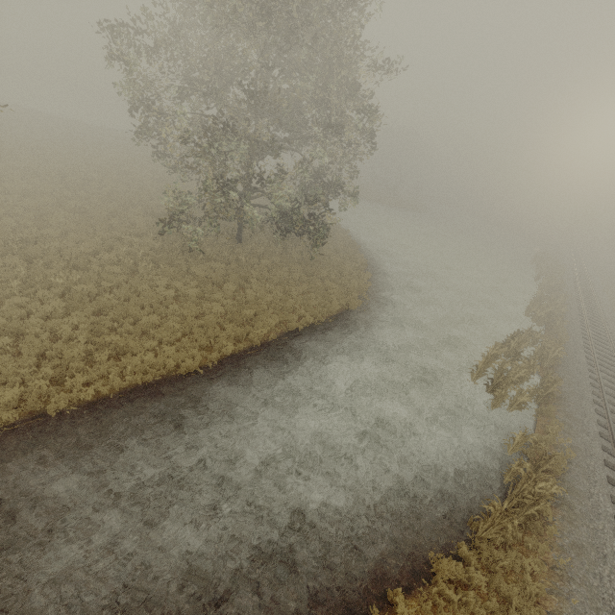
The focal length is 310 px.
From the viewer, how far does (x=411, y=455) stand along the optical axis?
11.2 metres

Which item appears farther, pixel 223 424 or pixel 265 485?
pixel 223 424

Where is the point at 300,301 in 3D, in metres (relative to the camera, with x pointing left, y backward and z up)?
(0.41, -17.39, 0.35)

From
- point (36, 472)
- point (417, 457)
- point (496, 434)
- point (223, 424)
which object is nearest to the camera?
point (36, 472)

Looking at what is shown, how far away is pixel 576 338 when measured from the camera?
909 inches

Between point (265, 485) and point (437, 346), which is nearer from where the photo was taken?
point (265, 485)

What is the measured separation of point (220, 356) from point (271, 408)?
3.11m

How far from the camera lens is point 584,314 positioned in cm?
2819

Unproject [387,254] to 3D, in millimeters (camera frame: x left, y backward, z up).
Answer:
(-7995, -30641, 5314)

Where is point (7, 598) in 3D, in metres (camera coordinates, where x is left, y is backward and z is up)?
(5.79, -5.93, -5.61)

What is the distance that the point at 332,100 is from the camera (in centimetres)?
1603

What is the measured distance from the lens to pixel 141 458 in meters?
8.67

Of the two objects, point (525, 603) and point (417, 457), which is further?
point (417, 457)

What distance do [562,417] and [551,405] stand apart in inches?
30.0

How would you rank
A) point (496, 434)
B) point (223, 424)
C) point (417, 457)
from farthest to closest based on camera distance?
point (496, 434)
point (417, 457)
point (223, 424)

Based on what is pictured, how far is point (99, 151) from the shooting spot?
31.2 metres

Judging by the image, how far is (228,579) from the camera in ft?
23.0

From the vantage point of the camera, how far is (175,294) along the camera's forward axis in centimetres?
1515

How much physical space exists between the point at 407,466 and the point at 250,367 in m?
6.91

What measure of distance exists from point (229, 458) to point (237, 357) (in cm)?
435

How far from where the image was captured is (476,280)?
3180 centimetres

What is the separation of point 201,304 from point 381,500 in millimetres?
10957
